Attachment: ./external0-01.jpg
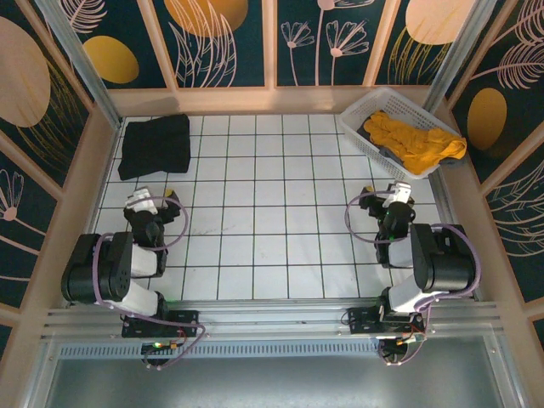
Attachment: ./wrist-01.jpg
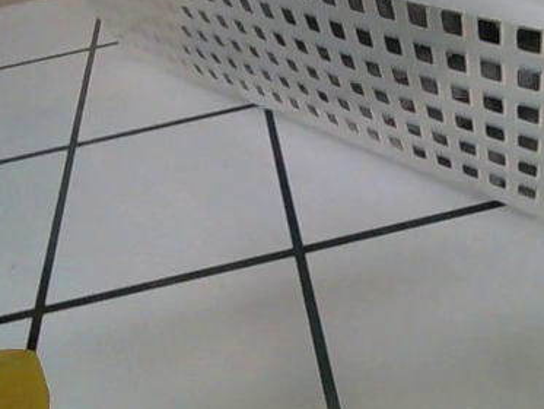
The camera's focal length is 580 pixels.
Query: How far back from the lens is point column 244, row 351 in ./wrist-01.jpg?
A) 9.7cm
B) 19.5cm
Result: B
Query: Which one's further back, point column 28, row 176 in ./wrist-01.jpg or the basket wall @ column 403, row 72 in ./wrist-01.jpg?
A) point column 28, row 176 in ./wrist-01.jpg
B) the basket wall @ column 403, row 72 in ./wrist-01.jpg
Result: A
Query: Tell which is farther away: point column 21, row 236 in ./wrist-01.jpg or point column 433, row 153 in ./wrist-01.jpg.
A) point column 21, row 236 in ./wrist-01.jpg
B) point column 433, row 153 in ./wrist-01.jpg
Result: A
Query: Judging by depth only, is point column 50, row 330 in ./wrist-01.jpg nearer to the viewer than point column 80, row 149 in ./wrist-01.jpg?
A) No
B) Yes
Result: B
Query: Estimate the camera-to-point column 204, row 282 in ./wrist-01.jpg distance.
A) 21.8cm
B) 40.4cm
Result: A
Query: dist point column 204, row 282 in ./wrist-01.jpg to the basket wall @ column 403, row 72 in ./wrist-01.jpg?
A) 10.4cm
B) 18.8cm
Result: A
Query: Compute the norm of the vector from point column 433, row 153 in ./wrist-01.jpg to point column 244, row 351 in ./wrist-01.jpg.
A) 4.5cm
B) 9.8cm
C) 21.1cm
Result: B
